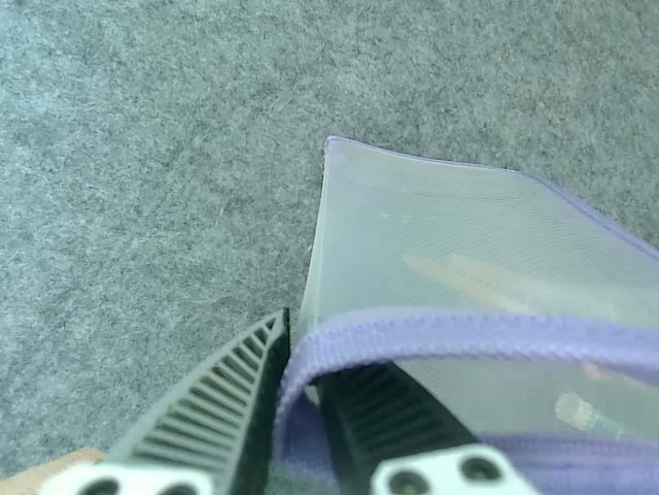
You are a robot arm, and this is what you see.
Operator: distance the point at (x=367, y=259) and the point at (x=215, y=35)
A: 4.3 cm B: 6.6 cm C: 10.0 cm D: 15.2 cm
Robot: D: 15.2 cm
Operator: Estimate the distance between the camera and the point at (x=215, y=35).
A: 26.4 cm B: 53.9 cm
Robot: A: 26.4 cm
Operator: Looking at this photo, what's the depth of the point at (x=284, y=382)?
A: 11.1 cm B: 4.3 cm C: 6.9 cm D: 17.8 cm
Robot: A: 11.1 cm
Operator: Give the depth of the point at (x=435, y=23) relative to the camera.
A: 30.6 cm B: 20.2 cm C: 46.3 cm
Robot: A: 30.6 cm
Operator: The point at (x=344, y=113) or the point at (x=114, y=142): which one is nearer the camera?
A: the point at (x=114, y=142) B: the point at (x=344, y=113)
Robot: A: the point at (x=114, y=142)
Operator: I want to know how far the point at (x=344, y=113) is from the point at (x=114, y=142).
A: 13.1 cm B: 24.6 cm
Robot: A: 13.1 cm
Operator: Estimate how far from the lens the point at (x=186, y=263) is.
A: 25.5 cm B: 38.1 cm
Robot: A: 25.5 cm
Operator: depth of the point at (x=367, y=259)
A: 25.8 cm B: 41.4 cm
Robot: A: 25.8 cm
